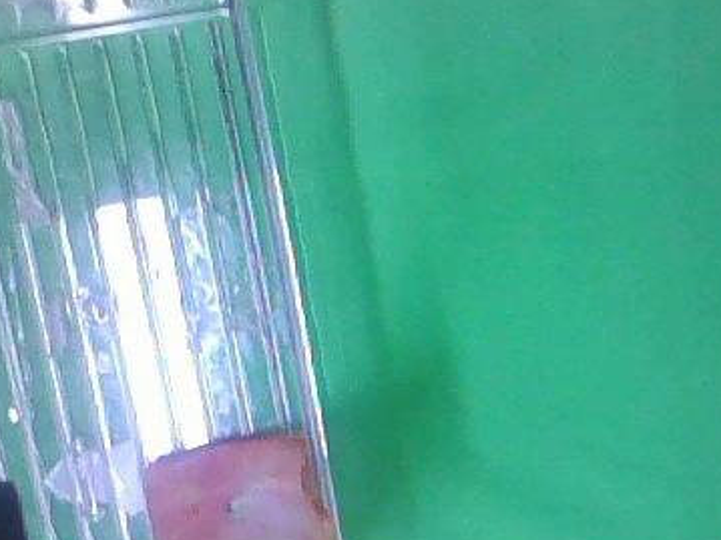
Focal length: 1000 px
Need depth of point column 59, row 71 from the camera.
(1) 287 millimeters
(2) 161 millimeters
1
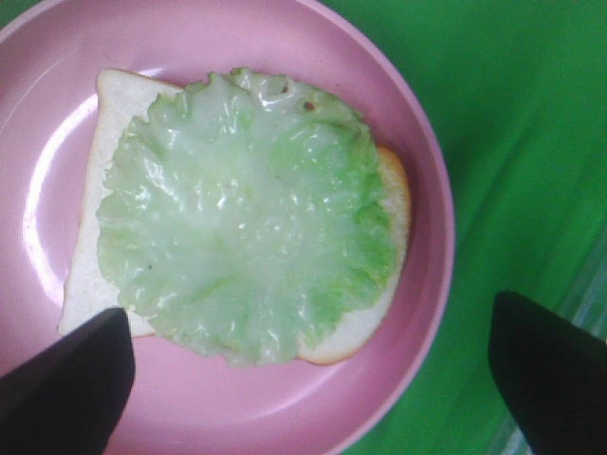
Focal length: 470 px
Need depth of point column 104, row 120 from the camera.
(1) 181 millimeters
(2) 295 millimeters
1
